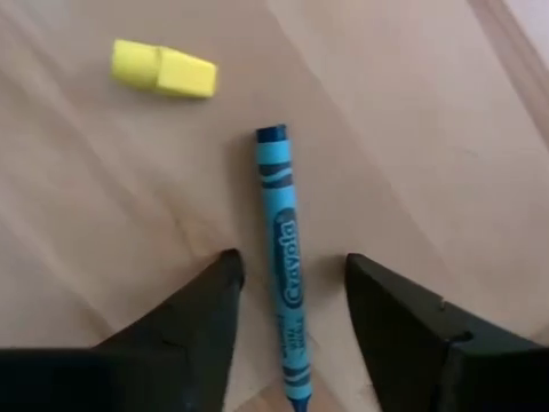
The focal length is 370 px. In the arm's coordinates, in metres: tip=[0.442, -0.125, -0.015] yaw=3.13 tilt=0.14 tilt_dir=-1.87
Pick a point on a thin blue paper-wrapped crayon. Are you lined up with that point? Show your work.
Thin blue paper-wrapped crayon: at (281, 247)
Spot straight below the gripper: (296, 268)
Offset right in the picture ≈ -0.006 m
Offset up in the picture ≈ 0.013 m
Picture right, in the arm's axes = (cos(yaw), sin(yaw)) = (cos(3.13), sin(3.13)) = (-1.000, 0.012)
Picture up, in the arm's axes = (-sin(yaw), cos(yaw)) = (-0.012, -1.000)
Move = offset right × picture right + offset up × picture up = -0.006 × (-1.000, 0.012) + 0.013 × (-0.012, -1.000) = (0.006, -0.013) m
New position = tip + move = (0.442, -0.125) + (0.006, -0.013) = (0.448, -0.138) m
Length of the move = √(0.006² + (-0.013)²) = 0.014 m
Lined up (within 0.02 m)? 0.014 < 0.02, so yes
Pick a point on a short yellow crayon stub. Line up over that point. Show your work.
Short yellow crayon stub: at (165, 69)
Spot straight below the gripper: (296, 268)
Offset right in the picture ≈ -0.031 m
Offset up in the picture ≈ 0.053 m
Picture right, in the arm's axes = (cos(yaw), sin(yaw)) = (cos(3.13), sin(3.13)) = (-1.000, 0.012)
Picture up, in the arm's axes = (-sin(yaw), cos(yaw)) = (-0.012, -1.000)
Move = offset right × picture right + offset up × picture up = -0.031 × (-1.000, 0.012) + 0.053 × (-0.012, -1.000) = (0.030, -0.053) m
New position = tip + move = (0.442, -0.125) + (0.030, -0.053) = (0.472, -0.178) m
Length of the move = √(0.030² + (-0.053)²) = 0.061 m
Lined up before the move (within 0.02 m)? 0.061 ≥ 0.02, so no
